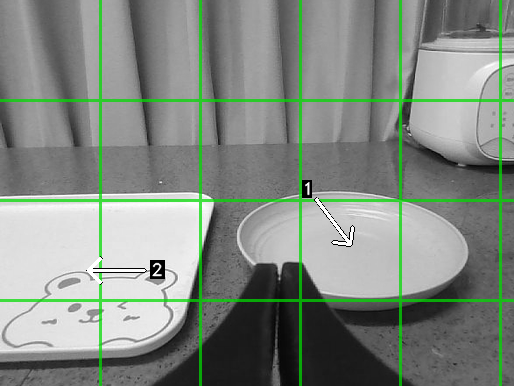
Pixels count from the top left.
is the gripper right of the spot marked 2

Yes

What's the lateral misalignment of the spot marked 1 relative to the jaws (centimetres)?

7.0 centimetres to the right

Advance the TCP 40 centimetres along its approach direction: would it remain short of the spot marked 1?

No

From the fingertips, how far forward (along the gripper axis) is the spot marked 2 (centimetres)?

22.6 centimetres

